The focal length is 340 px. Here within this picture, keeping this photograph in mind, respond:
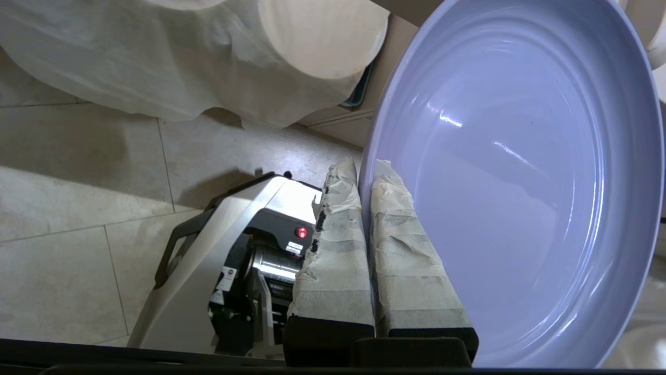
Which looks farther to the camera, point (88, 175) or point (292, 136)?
point (292, 136)

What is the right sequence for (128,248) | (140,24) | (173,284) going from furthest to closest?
(128,248) → (173,284) → (140,24)

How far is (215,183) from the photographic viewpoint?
101.6 centimetres

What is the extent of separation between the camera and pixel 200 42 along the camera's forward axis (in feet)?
1.826

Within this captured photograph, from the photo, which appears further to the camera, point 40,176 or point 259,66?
point 40,176

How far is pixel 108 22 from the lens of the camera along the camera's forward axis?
20.02 inches

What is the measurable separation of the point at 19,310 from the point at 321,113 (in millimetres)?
919

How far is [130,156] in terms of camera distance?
36.06 inches

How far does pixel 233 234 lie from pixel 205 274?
111 mm

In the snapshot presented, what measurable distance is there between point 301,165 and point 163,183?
0.418 m

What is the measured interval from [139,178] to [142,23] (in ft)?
1.763

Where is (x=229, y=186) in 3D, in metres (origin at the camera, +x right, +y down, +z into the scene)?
(-0.319, -0.018, 1.035)

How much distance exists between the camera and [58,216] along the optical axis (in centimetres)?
86.3

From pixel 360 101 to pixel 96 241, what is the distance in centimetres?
80.4

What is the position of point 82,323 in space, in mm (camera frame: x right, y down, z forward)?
(-686, 359, 908)

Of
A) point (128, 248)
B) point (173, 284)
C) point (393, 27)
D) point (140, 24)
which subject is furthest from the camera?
point (128, 248)

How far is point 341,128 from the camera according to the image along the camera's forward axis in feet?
3.000

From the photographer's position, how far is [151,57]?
57.2 centimetres

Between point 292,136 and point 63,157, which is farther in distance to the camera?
point 292,136

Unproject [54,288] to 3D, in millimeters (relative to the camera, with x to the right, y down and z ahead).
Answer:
(-737, 254, 876)

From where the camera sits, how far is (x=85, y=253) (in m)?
0.897

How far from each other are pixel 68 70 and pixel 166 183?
1.383 feet

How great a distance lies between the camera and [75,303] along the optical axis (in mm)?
898
